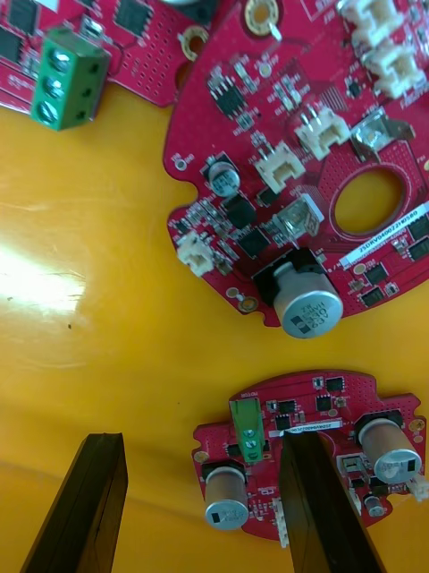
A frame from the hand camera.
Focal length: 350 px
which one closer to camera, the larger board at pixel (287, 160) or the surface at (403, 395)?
the larger board at pixel (287, 160)
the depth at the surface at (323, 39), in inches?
2.6 inches
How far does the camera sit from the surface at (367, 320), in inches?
4.5 inches
